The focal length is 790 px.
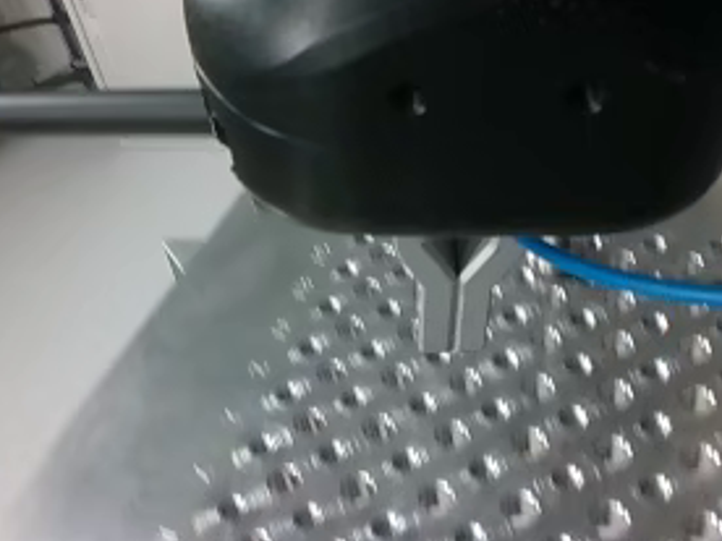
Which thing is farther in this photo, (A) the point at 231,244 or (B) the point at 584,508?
(A) the point at 231,244

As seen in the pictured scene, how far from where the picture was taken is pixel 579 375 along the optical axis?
0.705ft

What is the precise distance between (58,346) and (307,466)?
1.316m

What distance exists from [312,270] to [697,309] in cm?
12.5

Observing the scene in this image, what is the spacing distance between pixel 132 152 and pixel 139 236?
1.254 ft

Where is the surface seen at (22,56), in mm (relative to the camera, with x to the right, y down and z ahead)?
(-889, -563, 2147)

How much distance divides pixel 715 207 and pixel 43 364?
1.311 metres

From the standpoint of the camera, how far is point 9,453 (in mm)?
1229

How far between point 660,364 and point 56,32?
2.144m

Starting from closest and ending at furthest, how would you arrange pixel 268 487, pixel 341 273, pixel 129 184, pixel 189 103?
pixel 268 487, pixel 341 273, pixel 189 103, pixel 129 184

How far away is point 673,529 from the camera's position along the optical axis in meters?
0.173

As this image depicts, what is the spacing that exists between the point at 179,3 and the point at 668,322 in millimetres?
1628

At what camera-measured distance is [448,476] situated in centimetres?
19.5

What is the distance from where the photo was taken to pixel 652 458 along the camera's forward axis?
0.189 metres

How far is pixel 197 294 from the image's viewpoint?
0.904 feet

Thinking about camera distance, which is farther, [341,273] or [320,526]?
[341,273]

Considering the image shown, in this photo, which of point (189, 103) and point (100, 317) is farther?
point (100, 317)

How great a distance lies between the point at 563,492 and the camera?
18.5 centimetres

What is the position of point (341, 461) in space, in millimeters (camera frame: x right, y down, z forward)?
(-5, 49, 204)

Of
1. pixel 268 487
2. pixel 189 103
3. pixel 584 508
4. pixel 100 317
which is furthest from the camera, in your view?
pixel 100 317

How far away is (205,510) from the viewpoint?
199 mm

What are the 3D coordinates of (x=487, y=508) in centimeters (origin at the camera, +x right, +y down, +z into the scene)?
(3.0, 5.6, 18.5)

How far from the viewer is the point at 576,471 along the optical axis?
0.190m
